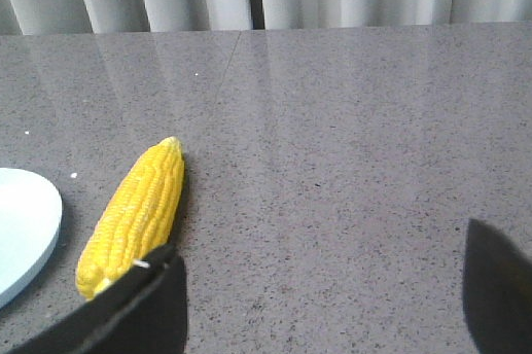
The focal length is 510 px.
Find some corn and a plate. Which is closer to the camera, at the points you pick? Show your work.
Corn: at (134, 223), depth ≈ 36.0 cm
Plate: at (27, 205), depth ≈ 43.9 cm
Depths: 36.0 < 43.9
Closer: corn
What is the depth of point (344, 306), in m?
0.35
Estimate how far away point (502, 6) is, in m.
0.75
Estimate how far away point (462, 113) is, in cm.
54.4
